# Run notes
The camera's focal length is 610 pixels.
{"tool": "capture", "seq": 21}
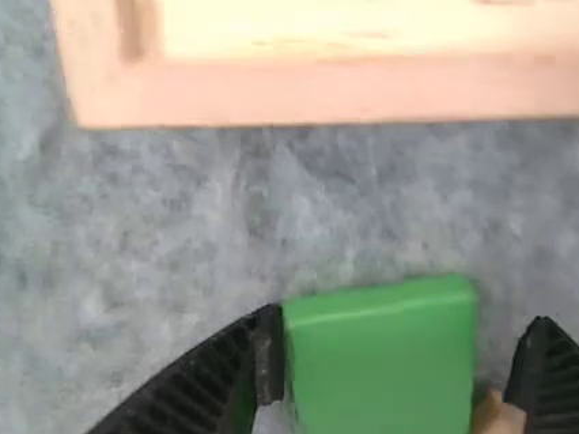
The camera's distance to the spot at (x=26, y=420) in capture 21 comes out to 0.13 metres.
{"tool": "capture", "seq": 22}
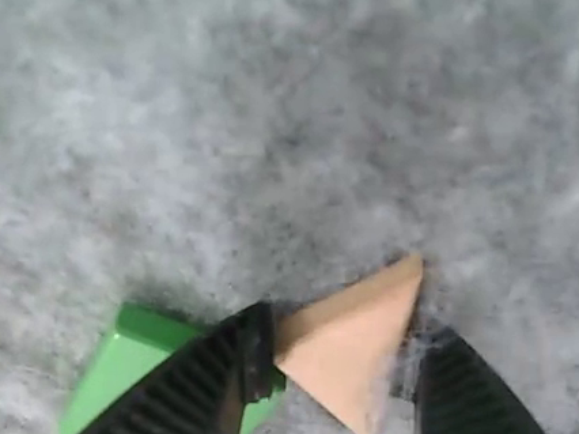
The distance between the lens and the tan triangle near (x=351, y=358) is 0.11 metres.
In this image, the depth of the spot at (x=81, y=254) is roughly 0.11 metres.
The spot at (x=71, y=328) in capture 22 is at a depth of 0.12 metres.
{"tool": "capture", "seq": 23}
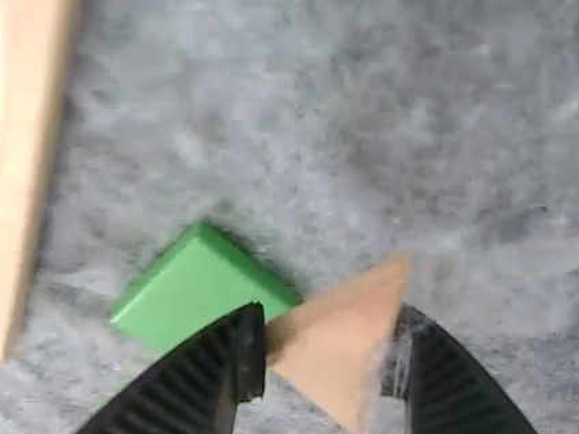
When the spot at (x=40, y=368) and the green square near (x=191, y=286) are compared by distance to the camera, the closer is the green square near (x=191, y=286).
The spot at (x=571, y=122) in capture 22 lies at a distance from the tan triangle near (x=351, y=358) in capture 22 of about 0.06 metres.
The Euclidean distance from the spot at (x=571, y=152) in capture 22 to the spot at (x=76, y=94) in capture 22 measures 0.07 metres.
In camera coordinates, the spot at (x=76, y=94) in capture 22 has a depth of 0.09 metres.
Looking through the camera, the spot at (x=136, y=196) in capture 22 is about 0.10 metres away.
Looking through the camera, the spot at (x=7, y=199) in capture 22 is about 0.10 metres away.
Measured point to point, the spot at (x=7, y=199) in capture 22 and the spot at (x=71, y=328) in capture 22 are 0.03 metres apart.
